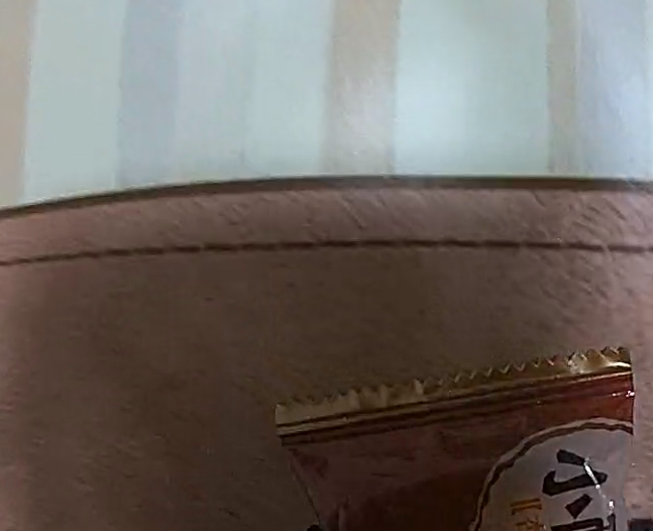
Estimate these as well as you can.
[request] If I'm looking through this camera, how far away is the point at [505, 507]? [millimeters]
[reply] about 85 millimeters
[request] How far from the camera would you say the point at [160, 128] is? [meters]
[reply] about 0.131 meters
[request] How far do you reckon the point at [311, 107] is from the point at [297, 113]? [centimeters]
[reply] about 0.3 centimeters
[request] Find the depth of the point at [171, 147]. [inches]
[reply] about 5.1 inches
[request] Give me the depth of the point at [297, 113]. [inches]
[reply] about 5.0 inches
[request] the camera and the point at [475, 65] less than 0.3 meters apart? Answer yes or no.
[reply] yes
